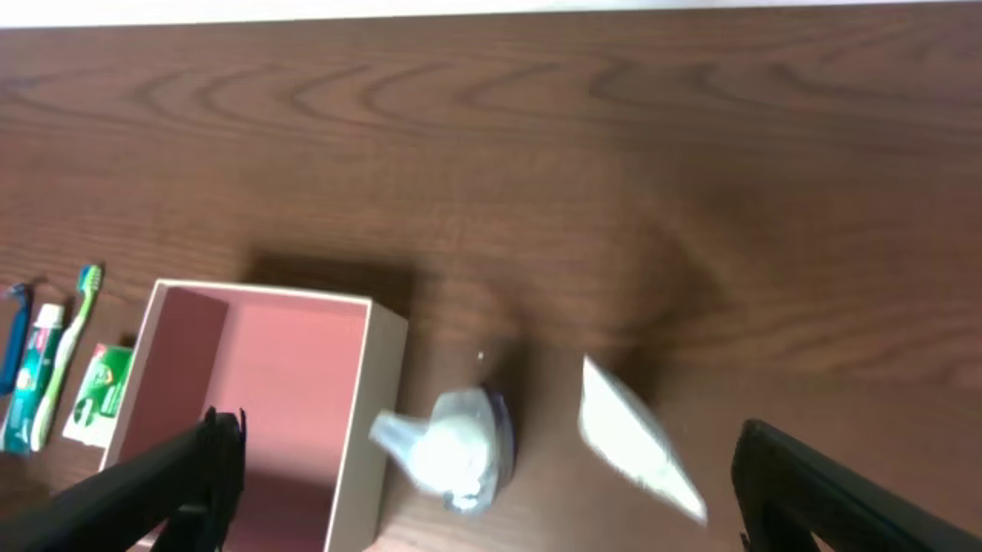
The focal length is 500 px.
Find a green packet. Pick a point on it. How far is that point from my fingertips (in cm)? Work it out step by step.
Where the fingertips would meet: pixel (485, 456), depth ≈ 9.5 cm
Green packet: pixel (94, 414), depth ≈ 44.9 cm
Ahead = object depth - fingertip depth = 44.9 - 9.5 = 35.4 cm
Right of the fingertips ≈ -35.7 cm
Down from the fingertips ≈ 9.4 cm
Distance = sqrt(ahead^2 + right^2 + down^2) = sqrt(35.4^2 + (-35.7)^2 + 9.4^2) = 51.1 cm
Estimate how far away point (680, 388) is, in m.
0.40
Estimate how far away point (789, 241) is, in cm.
42.2
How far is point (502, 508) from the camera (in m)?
0.40
